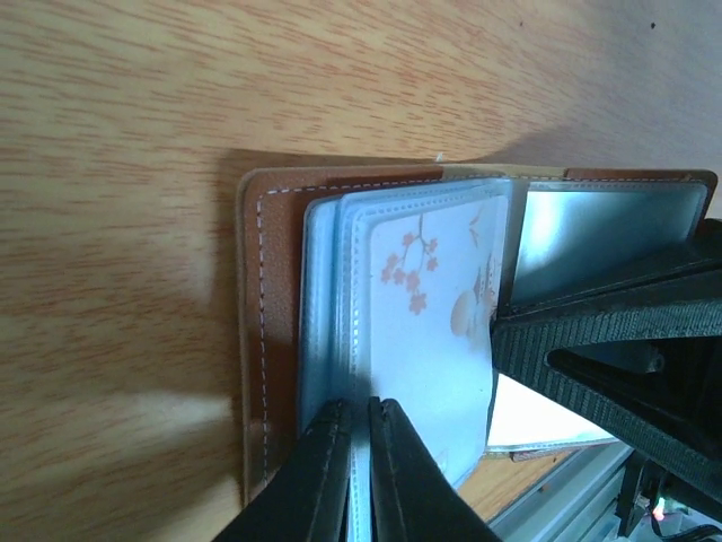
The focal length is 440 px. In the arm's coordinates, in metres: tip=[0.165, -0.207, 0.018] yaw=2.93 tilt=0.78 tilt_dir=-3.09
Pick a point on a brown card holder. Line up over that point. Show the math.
Brown card holder: at (274, 198)
Where the gripper would land: (360, 424)
Offset right in the image ≈ -0.015 m
Offset up in the image ≈ 0.049 m
Image right, in the arm's axes = (cos(yaw), sin(yaw)) = (cos(2.93), sin(2.93)) = (-0.978, 0.210)
Image up, in the arm's axes = (-sin(yaw), cos(yaw)) = (-0.210, -0.978)
Move = offset right × image right + offset up × image up = -0.015 × (-0.978, 0.210) + 0.049 × (-0.210, -0.978) = (0.004, -0.051) m
New position = tip + move = (0.165, -0.207) + (0.004, -0.051) = (0.169, -0.258) m
Length of the move = √(0.004² + (-0.051)²) = 0.051 m
Lined up to begin with (within 0.02 m)? 0.051 ≥ 0.02, so no
